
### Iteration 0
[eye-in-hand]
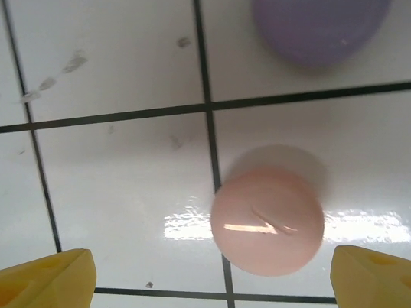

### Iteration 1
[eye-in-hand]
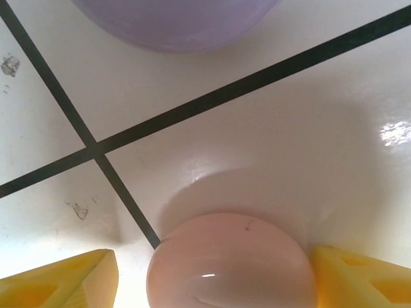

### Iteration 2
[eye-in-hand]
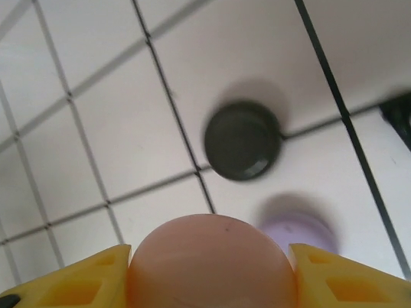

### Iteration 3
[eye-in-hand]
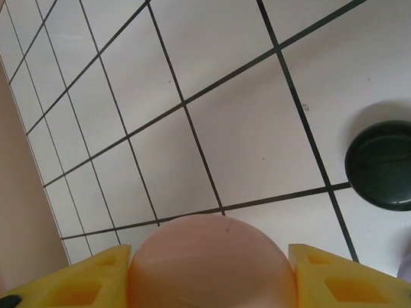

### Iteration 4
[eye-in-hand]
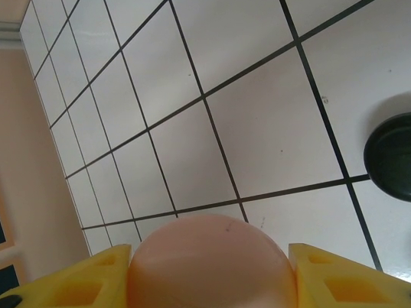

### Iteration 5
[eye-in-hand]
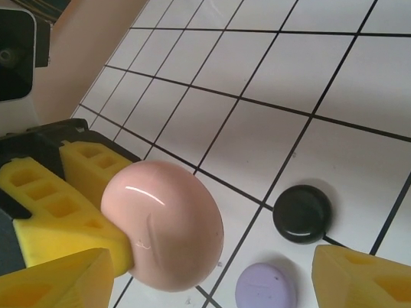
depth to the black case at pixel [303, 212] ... 243 mm
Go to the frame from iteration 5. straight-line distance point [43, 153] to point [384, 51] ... 298 mm
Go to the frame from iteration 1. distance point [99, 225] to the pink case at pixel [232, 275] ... 49 mm
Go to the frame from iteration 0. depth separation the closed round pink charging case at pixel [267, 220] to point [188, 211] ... 26 mm
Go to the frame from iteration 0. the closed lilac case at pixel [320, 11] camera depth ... 105 mm
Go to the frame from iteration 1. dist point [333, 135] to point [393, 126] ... 14 mm
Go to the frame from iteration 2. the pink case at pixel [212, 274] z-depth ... 78 mm
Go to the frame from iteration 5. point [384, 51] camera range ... 281 mm
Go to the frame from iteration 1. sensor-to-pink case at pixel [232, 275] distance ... 76 mm
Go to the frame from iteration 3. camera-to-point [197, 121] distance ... 264 mm
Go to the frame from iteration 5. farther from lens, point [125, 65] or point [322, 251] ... point [125, 65]
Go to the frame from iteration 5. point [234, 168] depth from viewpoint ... 326 mm
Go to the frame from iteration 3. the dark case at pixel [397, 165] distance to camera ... 155 mm
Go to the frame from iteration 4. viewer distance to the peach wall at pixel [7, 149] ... 571 mm
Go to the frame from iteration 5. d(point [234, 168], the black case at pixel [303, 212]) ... 101 mm
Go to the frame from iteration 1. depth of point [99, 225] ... 101 mm
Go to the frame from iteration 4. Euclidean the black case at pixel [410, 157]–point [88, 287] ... 163 mm
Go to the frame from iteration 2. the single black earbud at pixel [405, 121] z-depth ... 139 mm
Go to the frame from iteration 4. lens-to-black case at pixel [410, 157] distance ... 157 mm
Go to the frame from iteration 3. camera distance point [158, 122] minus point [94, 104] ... -73 mm
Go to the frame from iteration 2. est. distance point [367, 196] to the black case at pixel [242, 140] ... 73 mm
